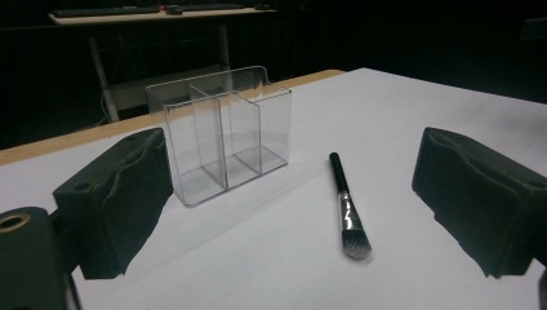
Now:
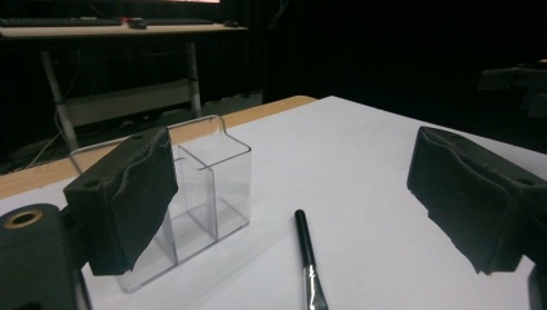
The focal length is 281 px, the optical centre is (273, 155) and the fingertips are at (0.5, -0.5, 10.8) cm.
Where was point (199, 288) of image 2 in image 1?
[247, 208]
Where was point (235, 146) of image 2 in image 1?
[277, 89]
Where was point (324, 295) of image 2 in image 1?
[357, 211]
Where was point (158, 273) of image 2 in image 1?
[211, 195]
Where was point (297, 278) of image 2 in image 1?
[332, 202]
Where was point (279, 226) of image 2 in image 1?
[315, 166]
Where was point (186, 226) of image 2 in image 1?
[233, 164]
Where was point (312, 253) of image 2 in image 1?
[346, 183]
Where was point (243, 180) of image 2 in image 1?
[282, 130]
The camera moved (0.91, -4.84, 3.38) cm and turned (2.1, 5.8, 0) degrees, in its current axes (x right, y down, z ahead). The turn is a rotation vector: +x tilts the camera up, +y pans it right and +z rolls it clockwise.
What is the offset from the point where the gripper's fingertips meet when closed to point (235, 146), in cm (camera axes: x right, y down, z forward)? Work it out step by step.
Same point in image 1: (277, 89)
Lens distortion: small
Without the rotation = (277, 89) rotated by (-2.1, -5.8, 0) degrees = (249, 100)
Disparity in y = 100 − 146 = -46 px
Pixels from centre = 100 − 155 = -55 px
Depth = (focal length × move down − pixels from centre × move ahead) ÷ disparity = (281 × (-4.84) − (-55) × 3.38) ÷ (-46) = (-1360.04 − (-185.9)) ÷ (-46) = -1174.14 ÷ (-46) = 25.5 cm
Right of the camera = (x − centre x) × depth ÷ focal length = (235 − 273) × 25.5 ÷ 281 = -3.4 cm
Down from the camera = (y − centre y) × depth ÷ focal length = (146 − 155) × 25.5 ÷ 281 = -0.8 cm
From the fingertips = (right, down, depth) − fingertips = (-3.4, -0.8, 25.5) − (0.5, -0.5, 10.8) = (-3.9, -0.3, 14.7) cm
Is that point where the fingertips would close? no
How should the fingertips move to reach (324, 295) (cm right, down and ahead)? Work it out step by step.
Same point in image 1: (357, 211)
Lens distortion: small
Without the rotation = (357, 211) rotated by (-2.1, -5.8, 0) degrees = (327, 220)
Disparity in y = 220 − 295 = -75 px
Pixels from centre = 220 − 155 = 65 px
Depth = (focal length × move down − pixels from centre × move ahead) ÷ disparity = (281 × (-4.84) − 65 × 3.38) ÷ (-75) = (-1360.04 − 219.7) ÷ (-75) = -1579.74 ÷ (-75) = 21.1 cm
Right of the camera = (x − centre x) × depth ÷ focal length = (324 − 273) × 21.1 ÷ 281 = 3.8 cm
Down from the camera = (y − centre y) × depth ÷ focal length = (295 − 155) × 21.1 ÷ 281 = 10.5 cm
From the fingertips = (right, down, depth) − fingertips = (3.8, 10.5, 21.1) − (0.5, -0.5, 10.8) = (3.3, 11.0, 10.3) cm
Is that point where the fingertips would close? no
